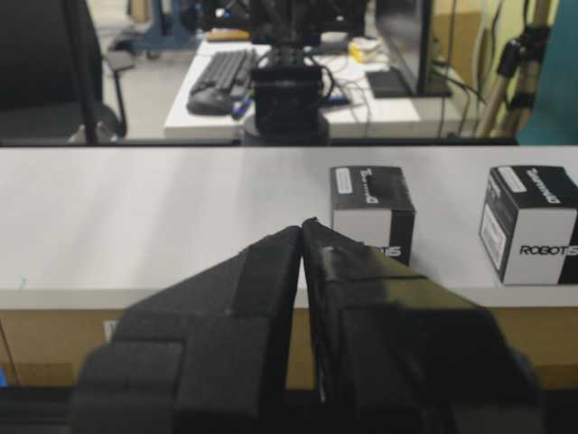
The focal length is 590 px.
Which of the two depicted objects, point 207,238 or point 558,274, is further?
point 207,238

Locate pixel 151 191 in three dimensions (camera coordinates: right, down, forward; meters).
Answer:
(-0.110, -0.028, 0.482)

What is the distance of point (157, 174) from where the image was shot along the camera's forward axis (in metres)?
0.510

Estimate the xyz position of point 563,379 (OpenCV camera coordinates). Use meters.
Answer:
(0.193, 0.107, 0.408)

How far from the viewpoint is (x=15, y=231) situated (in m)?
0.431

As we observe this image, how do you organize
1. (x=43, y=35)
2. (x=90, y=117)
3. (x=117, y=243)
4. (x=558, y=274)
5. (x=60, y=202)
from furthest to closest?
(x=43, y=35) → (x=90, y=117) → (x=60, y=202) → (x=117, y=243) → (x=558, y=274)

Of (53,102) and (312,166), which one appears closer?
(312,166)

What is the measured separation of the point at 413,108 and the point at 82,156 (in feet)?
2.948

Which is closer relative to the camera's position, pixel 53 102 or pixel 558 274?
pixel 558 274

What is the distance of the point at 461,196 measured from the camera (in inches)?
18.51

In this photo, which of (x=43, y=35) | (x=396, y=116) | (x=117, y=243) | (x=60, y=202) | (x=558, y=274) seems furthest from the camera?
(x=43, y=35)

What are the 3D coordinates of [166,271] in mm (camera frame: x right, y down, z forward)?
(-76, 30, 375)

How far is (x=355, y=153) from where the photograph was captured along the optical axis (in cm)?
55.0

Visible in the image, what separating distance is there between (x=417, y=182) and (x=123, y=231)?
24.3cm

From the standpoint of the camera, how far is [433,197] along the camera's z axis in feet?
1.539

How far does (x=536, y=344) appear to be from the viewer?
0.389m

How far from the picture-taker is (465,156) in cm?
53.7

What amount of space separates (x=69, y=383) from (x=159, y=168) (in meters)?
0.195

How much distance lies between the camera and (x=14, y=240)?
1.373 feet

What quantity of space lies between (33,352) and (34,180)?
0.525 feet

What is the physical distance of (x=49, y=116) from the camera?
1.543 meters

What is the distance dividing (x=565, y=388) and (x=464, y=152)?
8.99 inches

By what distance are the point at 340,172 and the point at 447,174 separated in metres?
0.166
